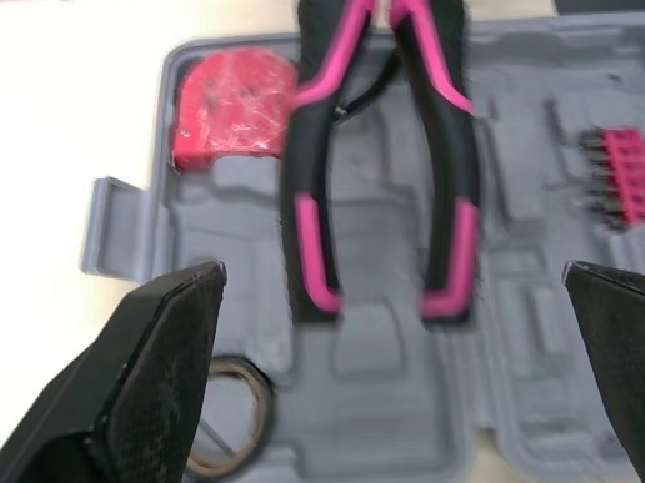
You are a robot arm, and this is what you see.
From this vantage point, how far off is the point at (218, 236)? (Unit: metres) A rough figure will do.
0.21 metres

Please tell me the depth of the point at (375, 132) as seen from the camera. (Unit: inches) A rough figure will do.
9 inches

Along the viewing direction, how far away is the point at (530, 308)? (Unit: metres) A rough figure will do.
0.19 metres

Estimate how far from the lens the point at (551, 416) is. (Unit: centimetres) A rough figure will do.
18 centimetres

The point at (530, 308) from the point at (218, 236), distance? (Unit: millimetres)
133 millimetres

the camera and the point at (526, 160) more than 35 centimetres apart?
No

